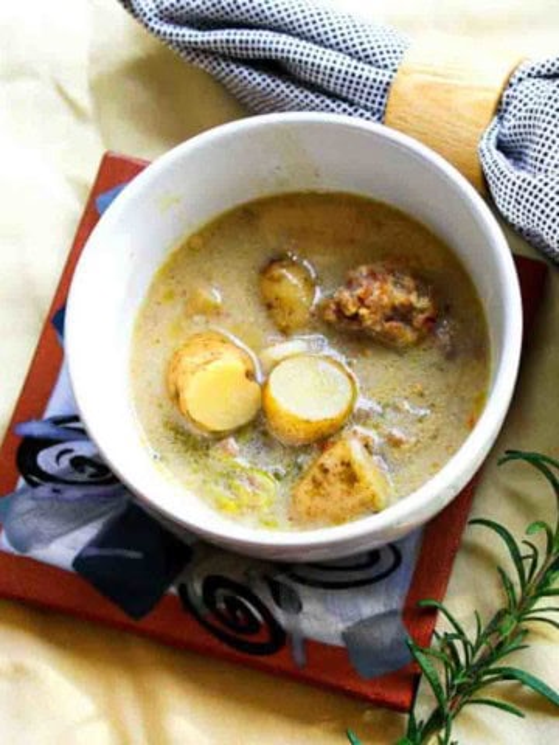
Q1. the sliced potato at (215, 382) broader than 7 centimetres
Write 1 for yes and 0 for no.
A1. 0

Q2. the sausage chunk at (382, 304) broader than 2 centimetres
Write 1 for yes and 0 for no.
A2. 1

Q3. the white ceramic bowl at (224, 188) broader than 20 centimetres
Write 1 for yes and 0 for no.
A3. 0

